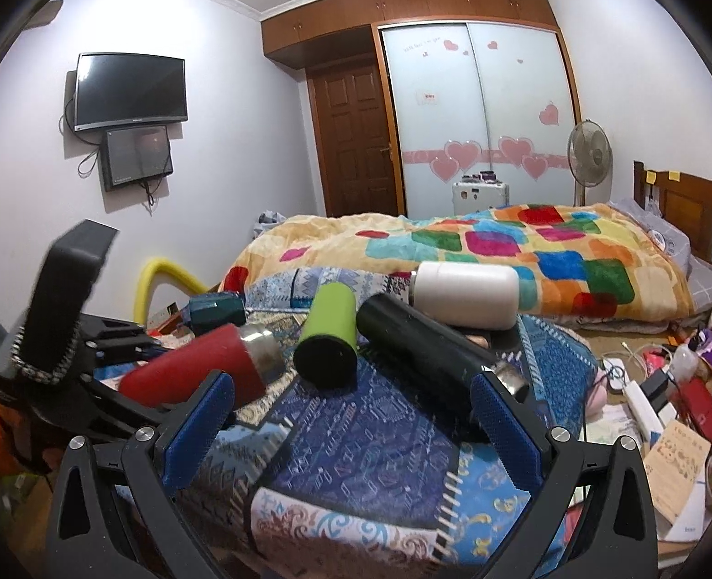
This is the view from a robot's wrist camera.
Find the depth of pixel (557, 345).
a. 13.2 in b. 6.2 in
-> a. 13.2 in
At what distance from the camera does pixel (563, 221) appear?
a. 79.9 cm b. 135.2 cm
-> a. 79.9 cm
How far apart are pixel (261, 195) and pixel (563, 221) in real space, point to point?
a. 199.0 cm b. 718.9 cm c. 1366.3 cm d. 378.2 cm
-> a. 199.0 cm
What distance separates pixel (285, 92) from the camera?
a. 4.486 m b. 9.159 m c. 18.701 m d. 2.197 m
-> d. 2.197 m
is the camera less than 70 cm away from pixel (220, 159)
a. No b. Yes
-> a. No
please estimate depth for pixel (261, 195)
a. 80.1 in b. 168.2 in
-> a. 80.1 in
